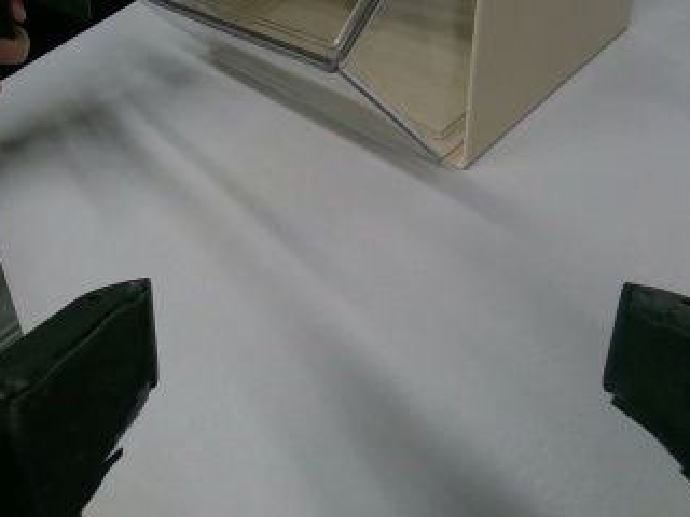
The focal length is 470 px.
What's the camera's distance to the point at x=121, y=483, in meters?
0.169 meters
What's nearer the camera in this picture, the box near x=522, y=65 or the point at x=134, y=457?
the point at x=134, y=457
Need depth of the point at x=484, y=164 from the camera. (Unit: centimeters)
21.7 centimeters
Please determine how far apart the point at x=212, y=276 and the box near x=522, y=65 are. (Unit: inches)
6.7 inches
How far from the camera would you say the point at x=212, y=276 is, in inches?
8.7 inches
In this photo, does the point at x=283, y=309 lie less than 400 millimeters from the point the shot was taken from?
yep
